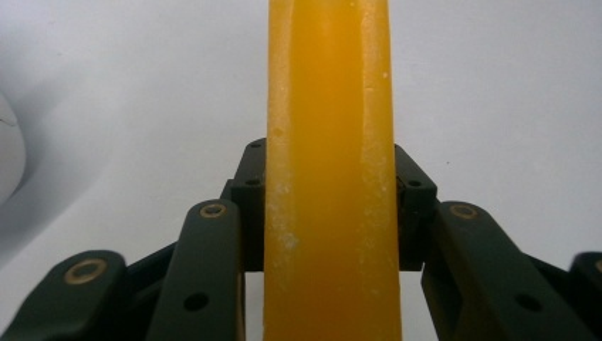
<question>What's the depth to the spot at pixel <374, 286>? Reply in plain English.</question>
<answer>From the lens, the spot at pixel <374, 286> is about 0.071 m away.</answer>
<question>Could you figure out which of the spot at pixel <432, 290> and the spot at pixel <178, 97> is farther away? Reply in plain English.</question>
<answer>Of the pair the spot at pixel <432, 290> and the spot at pixel <178, 97>, the one farther out is the spot at pixel <178, 97>.</answer>
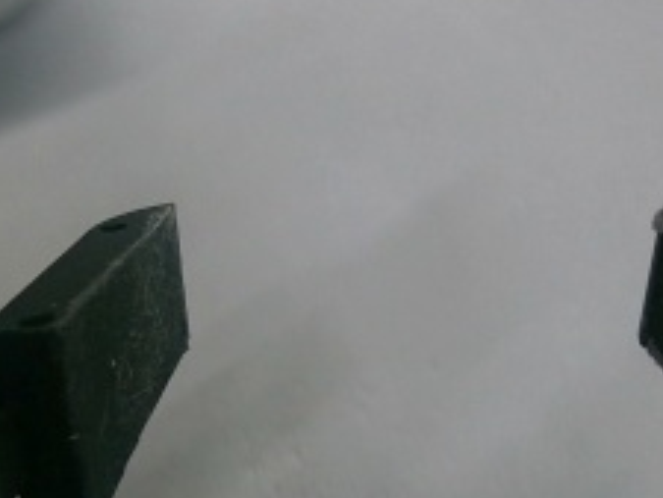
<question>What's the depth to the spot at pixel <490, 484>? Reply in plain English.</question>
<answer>From the lens, the spot at pixel <490, 484> is about 0.141 m away.</answer>
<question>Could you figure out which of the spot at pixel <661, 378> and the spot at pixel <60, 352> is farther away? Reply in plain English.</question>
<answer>Of the pair the spot at pixel <661, 378> and the spot at pixel <60, 352>, the one farther out is the spot at pixel <661, 378>.</answer>
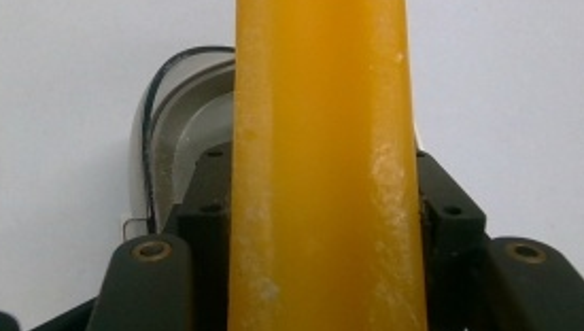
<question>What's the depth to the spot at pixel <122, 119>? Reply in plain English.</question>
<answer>From the lens, the spot at pixel <122, 119> is about 0.178 m away.</answer>
